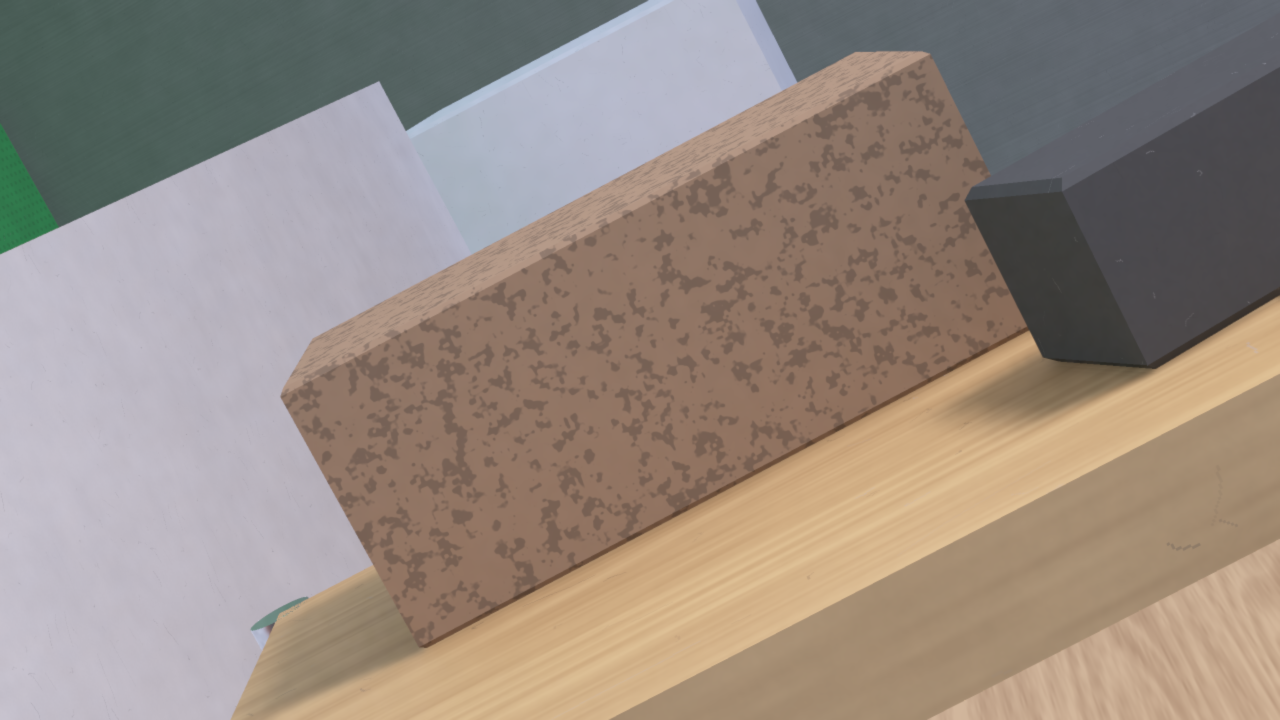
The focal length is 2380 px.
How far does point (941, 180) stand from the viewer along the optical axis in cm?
31.5

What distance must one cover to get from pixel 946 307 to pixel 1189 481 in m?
0.077

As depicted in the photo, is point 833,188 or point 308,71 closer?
point 833,188

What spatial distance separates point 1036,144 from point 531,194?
1922 millimetres

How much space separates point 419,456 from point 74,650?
25.53 inches

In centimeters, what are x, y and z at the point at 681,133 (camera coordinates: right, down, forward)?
(3.7, -20.0, 210.4)

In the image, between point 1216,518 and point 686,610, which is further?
point 686,610

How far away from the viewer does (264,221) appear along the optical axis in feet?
4.851

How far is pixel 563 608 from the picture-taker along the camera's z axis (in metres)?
0.303

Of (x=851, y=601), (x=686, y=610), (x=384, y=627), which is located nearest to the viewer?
(x=851, y=601)

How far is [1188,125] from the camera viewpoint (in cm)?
26.8

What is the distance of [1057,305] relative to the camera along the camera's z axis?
283mm

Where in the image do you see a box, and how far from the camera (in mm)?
(656, 340), 316 mm

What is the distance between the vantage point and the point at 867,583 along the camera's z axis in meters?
0.247

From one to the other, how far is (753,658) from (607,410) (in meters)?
0.076

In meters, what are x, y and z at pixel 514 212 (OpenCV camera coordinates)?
(-0.112, -0.132, 2.126)

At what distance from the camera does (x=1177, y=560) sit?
0.808ft

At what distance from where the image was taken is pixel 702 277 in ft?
1.033
